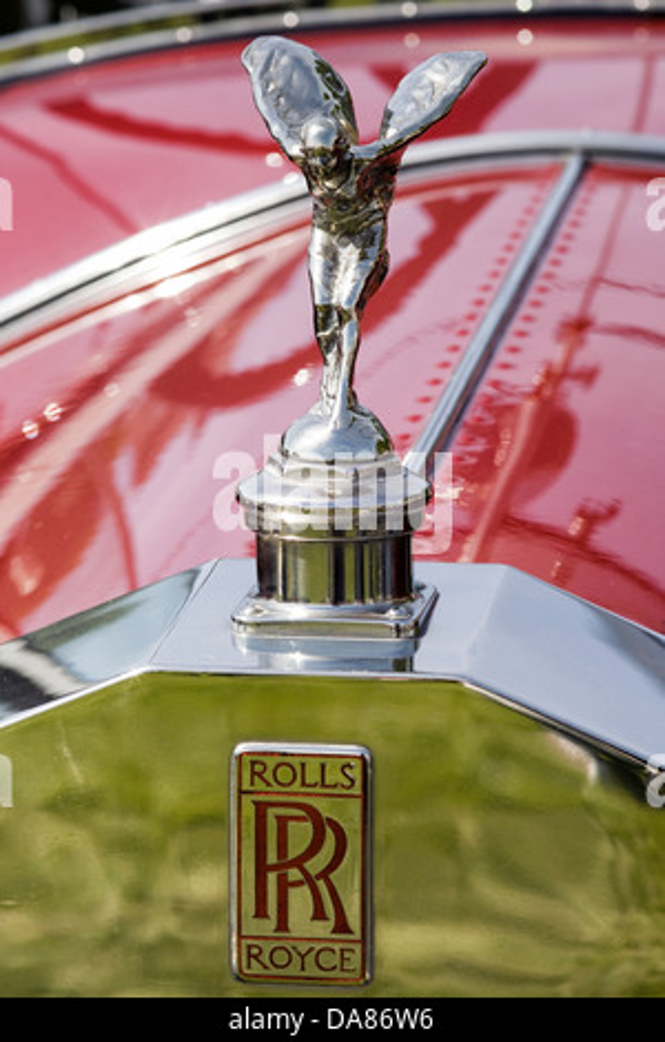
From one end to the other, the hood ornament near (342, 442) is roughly 16 cm.
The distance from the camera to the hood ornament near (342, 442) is 86 cm.
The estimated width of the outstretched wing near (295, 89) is 2 cm.
